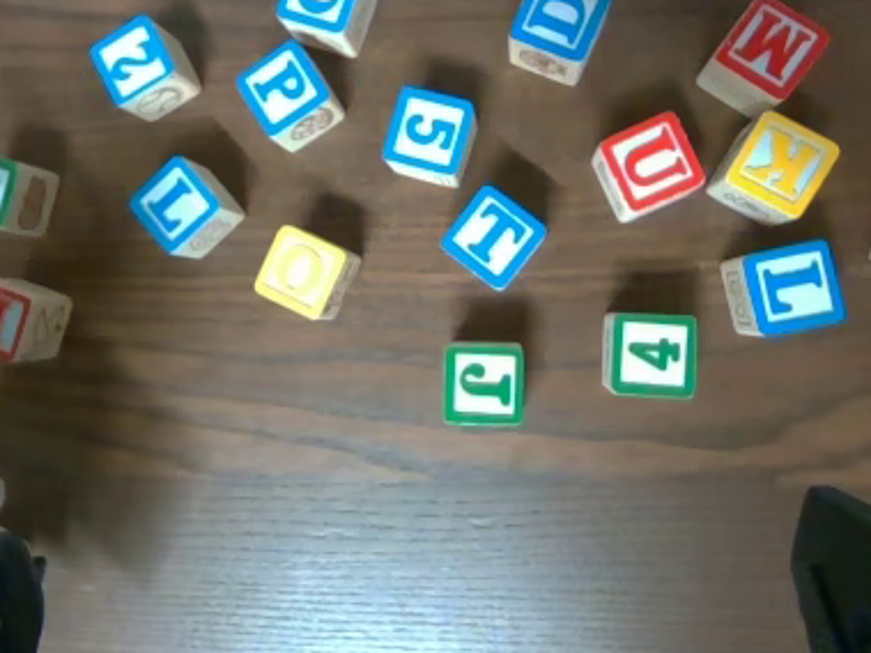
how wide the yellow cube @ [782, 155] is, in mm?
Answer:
about 33 mm
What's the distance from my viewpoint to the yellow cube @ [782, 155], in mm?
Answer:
about 270 mm
